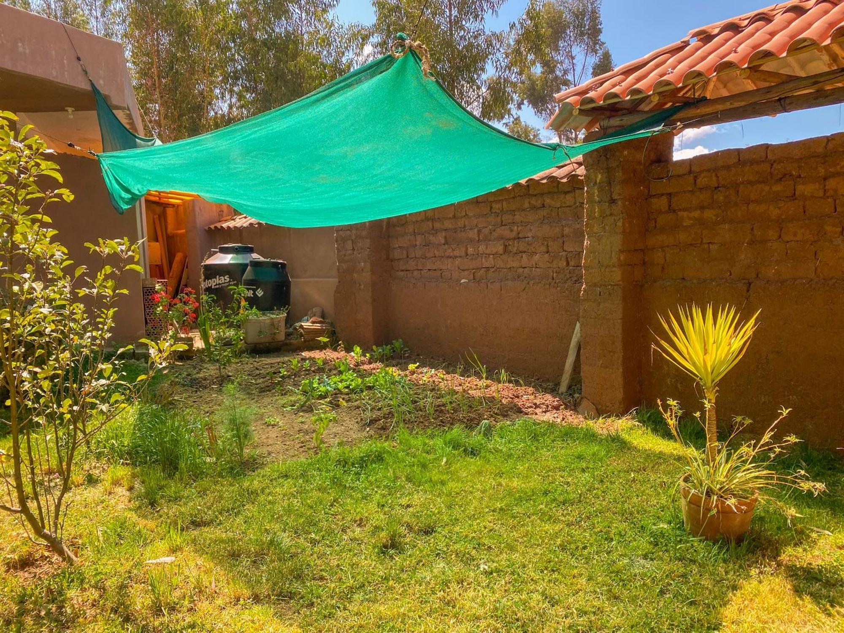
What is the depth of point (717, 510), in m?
2.36
